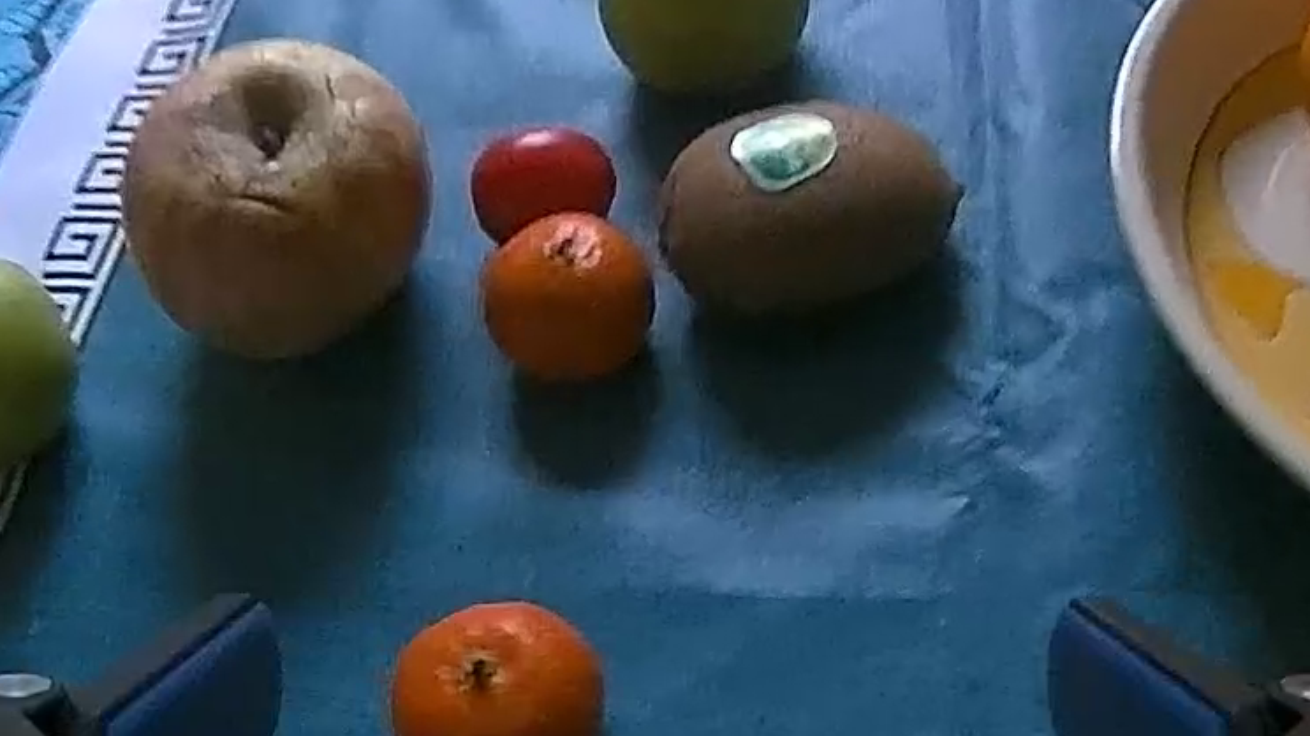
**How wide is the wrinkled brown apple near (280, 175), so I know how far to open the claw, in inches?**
2.7 inches

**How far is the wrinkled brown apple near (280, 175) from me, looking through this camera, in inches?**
10.7 inches

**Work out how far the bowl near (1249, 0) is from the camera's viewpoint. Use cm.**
30.2 centimeters

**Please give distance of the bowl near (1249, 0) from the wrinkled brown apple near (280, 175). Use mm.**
236 millimeters

